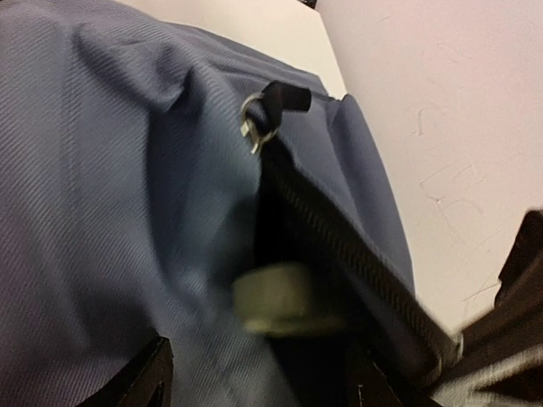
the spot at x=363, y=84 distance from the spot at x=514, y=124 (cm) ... 28.3
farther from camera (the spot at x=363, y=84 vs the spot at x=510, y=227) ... spot at x=363, y=84
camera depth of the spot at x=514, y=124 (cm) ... 37.8
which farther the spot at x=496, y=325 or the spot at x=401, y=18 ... spot at x=401, y=18
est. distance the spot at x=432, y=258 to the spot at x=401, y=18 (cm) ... 44.5
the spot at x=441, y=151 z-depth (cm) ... 46.8
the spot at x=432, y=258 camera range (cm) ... 51.4
